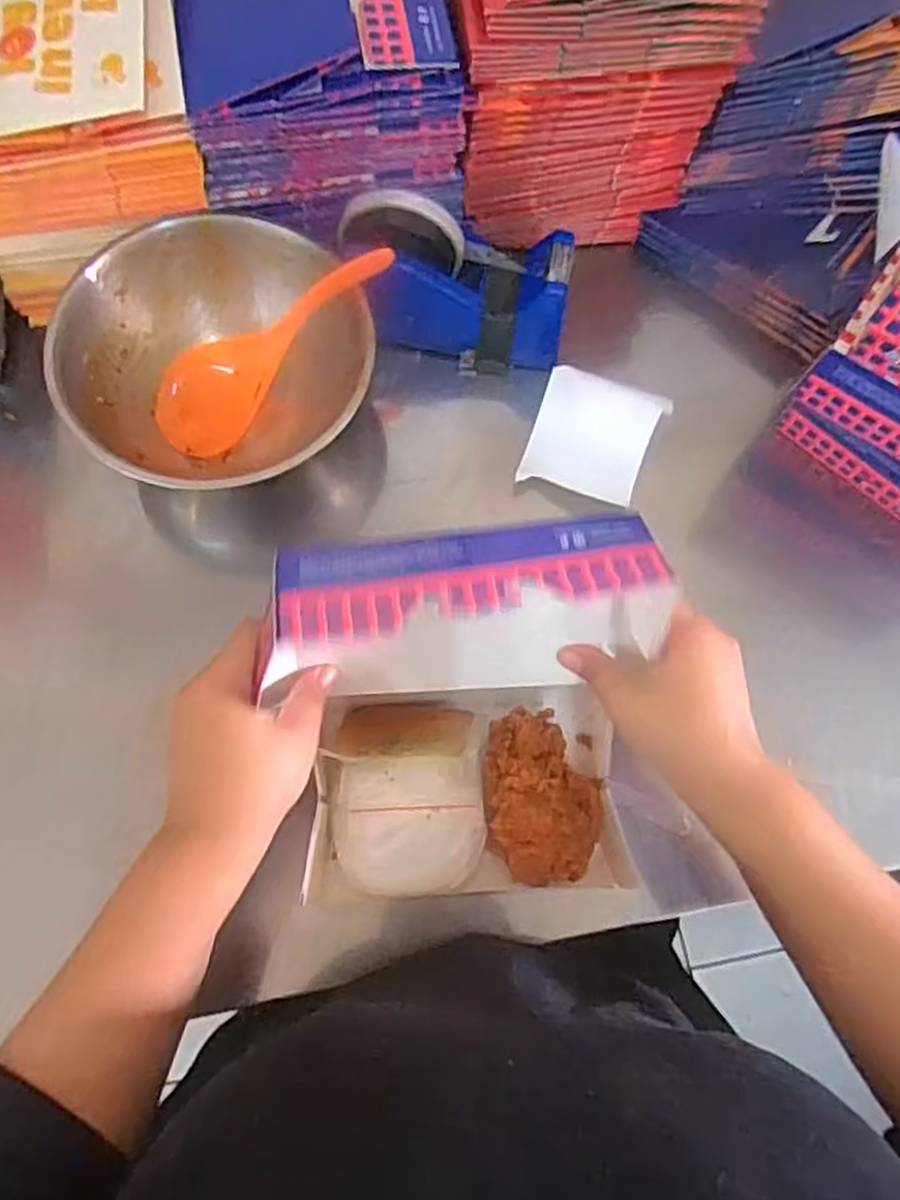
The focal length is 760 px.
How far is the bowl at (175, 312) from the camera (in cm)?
50.9
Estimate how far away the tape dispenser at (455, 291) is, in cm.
51.2
